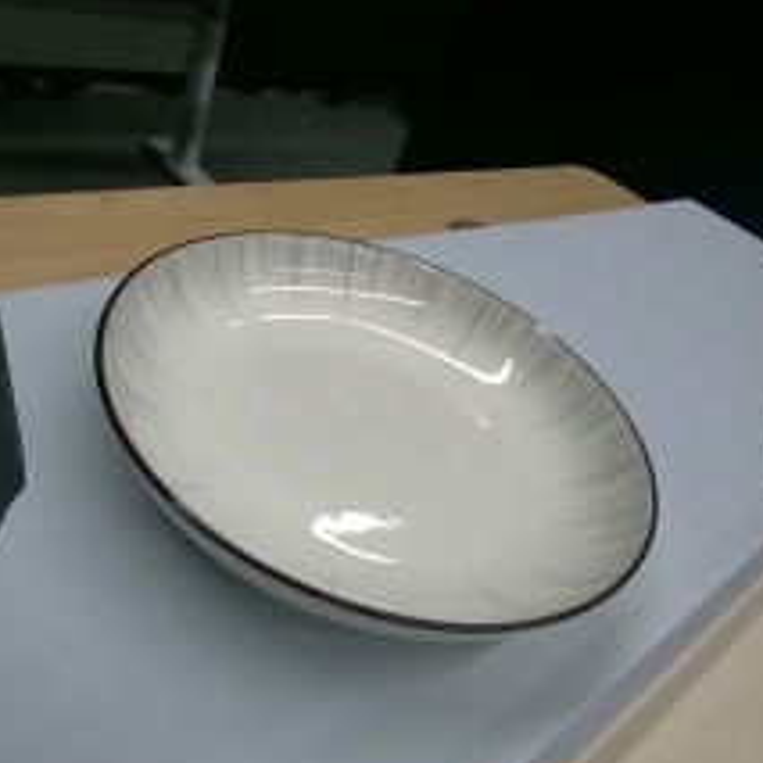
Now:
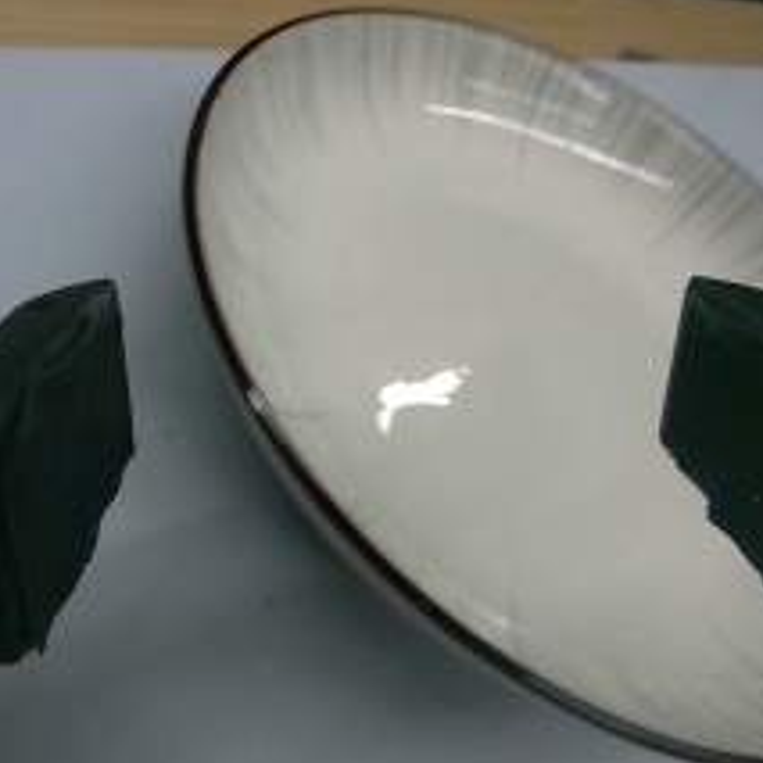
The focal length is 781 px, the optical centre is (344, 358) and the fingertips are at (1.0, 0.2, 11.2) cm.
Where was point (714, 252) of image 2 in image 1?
[493, 351]
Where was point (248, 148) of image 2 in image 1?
[139, 332]
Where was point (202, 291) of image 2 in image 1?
[112, 421]
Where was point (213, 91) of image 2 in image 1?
[110, 303]
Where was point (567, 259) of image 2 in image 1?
[391, 374]
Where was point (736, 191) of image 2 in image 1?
[498, 309]
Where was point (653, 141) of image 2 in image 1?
[436, 285]
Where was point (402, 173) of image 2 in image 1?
[259, 335]
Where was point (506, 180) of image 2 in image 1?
[335, 327]
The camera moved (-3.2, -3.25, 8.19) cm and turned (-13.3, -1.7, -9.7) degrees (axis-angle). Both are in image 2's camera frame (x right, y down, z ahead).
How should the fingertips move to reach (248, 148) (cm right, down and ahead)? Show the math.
In image 1: (139, 332)
Lens distortion: small
Without the rotation = (139, 332) rotated by (13.3, 1.7, 9.7) degrees = (179, 113)
Parallax in x = 179 - 248 = -69 px
Pixels from centre = 179 - 344 = -165 px
Depth = (focal length · move right - pixels from centre · move ahead) / parallax = (781 · (-3.2) - (-165) · 8.19) / (-69) = (-2499.2 - (-1351.35)) / (-69) = -1147.85 / (-69) = 16.6 cm
Right of the camera = (x - centre x) · depth / focal length = (248 - 344) · 16.6 / 781 = -2.0 cm
Down from the camera = (y - centre y) · depth / focal length = (148 - 358) · 16.6 / 781 = -4.5 cm
Offset = (right, down, depth) - fingertips = (-2.0, -4.5, 16.6) - (1.0, 0.2, 11.2) = (-3.0, -4.7, 5.4) cm
Between the fingers? no
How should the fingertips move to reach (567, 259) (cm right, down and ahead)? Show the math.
In image 1: (391, 374)
Lens distortion: small
Without the rotation = (391, 374) rotated by (13.3, 1.7, 9.7) degrees = (428, 201)
Parallax in x = 428 - 567 = -139 px
Pixels from centre = 428 - 344 = 84 px
Depth = (focal length · move right - pixels from centre · move ahead) / parallax = (781 · (-3.2) - 84 · 8.19) / (-139) = (-2499.2 - 687.96) / (-139) = -3187.16 / (-139) = 22.9 cm
Right of the camera = (x - centre x) · depth / focal length = (567 - 344) · 22.9 / 781 = 6.5 cm
Down from the camera = (y - centre y) · depth / focal length = (259 - 358) · 22.9 / 781 = -2.9 cm
Offset = (right, down, depth) - fingertips = (6.5, -2.9, 22.9) - (1.0, 0.2, 11.2) = (5.5, -3.1, 11.7) cm
Between the fingers? no
